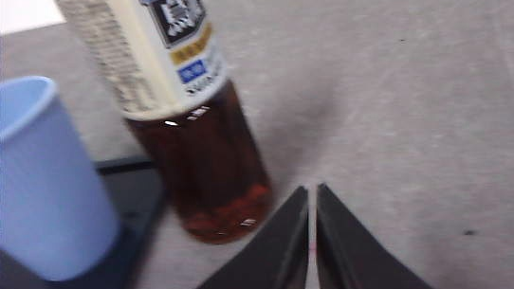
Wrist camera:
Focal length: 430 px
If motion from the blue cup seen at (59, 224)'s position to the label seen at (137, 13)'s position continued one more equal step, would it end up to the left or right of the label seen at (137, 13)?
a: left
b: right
b

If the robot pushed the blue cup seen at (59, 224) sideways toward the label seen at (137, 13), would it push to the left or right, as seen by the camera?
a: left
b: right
b

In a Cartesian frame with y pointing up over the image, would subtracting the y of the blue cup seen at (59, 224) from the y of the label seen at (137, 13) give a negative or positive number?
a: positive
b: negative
a

